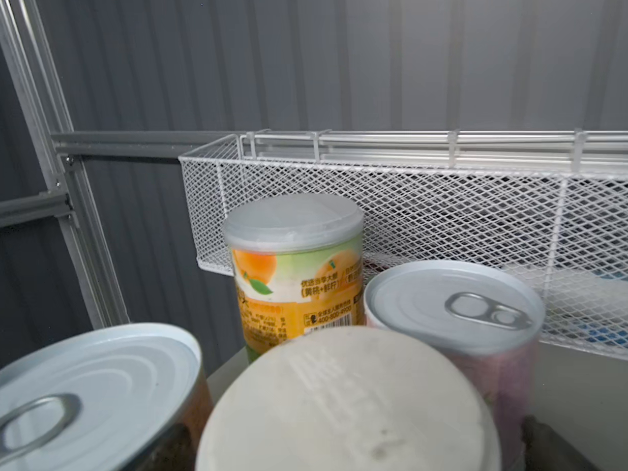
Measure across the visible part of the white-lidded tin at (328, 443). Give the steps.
True size ≈ 6.2 cm
Endpoints: (200, 443), (499, 443)
Size in the image = 499 − 200 = 299 px
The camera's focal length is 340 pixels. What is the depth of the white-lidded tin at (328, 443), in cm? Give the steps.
Depth = focal length × true size ÷ size in the image = 340 × 6.2 ÷ 299 = 7.1 cm
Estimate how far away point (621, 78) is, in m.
0.262
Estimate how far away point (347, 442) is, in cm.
7.0
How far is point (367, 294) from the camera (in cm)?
15.3
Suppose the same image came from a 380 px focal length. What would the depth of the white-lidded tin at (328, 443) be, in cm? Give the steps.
Depth = focal length × true size ÷ size in the image = 380 × 6.2 ÷ 299 = 7.9 cm
